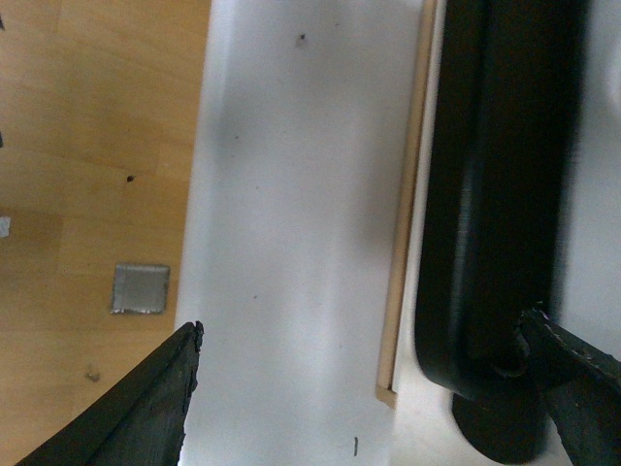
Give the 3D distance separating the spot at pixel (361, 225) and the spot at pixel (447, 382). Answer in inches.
Roughly 7.8 inches in a straight line.
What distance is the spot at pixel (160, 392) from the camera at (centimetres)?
Close to 7.8 centimetres.
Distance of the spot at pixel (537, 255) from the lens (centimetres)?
I'd estimate 10.0 centimetres.
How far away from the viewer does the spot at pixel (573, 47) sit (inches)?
4.0 inches or so.
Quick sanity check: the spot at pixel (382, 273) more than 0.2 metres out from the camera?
yes
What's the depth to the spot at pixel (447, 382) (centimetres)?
9.6 centimetres.
